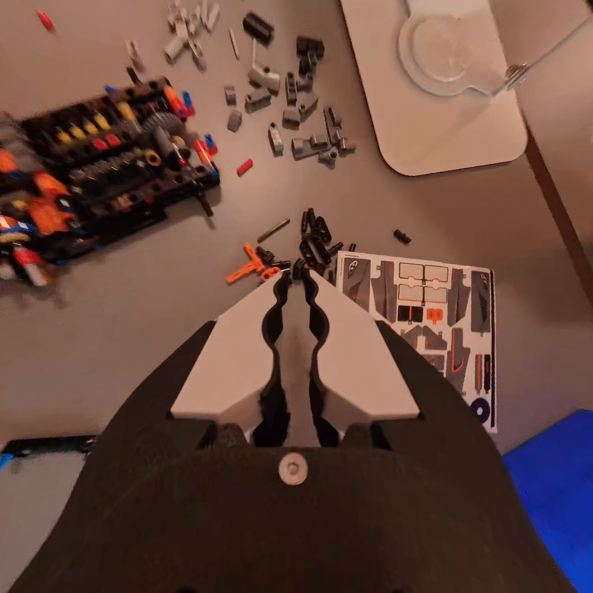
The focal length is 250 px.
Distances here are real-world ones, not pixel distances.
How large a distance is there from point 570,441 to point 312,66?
0.390 meters

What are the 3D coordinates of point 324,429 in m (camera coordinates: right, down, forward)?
(0.023, 0.106, 0.199)

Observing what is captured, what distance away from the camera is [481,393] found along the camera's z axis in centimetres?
22.6

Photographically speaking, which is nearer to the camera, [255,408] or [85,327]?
[255,408]

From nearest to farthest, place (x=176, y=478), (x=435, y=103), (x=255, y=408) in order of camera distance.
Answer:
(x=176, y=478) → (x=255, y=408) → (x=435, y=103)

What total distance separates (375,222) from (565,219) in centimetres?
21.7

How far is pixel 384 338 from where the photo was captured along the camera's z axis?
0.286 ft

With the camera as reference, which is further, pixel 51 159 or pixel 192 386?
pixel 51 159

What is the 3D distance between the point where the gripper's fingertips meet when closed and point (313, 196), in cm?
9.6

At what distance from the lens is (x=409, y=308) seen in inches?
8.52

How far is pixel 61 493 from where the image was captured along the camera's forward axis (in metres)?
0.164

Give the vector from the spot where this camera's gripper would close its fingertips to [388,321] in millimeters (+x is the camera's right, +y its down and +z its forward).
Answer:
(78, 36, 60)

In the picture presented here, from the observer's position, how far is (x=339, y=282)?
0.207m

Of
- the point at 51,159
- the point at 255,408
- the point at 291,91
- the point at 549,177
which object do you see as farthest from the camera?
the point at 549,177

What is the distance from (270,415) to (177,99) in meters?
0.239

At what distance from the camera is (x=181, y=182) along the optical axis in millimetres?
173

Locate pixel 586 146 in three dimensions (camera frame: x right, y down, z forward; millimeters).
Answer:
(323, -166, 277)

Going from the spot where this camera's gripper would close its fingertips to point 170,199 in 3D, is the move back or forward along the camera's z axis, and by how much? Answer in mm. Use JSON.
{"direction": "forward", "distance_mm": 34}

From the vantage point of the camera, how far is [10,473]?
0.525 ft

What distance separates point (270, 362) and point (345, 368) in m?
0.023

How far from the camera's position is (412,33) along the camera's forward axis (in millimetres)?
237

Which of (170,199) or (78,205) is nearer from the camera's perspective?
(78,205)

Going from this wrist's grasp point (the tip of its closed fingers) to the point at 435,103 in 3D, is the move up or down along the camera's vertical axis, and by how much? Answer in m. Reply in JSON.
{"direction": "up", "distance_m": 0.172}

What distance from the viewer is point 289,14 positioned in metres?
0.225

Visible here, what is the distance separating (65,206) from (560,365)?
1.397ft

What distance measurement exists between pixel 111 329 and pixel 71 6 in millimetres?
250

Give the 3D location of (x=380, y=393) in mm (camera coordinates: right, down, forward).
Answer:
(23, 27, 68)
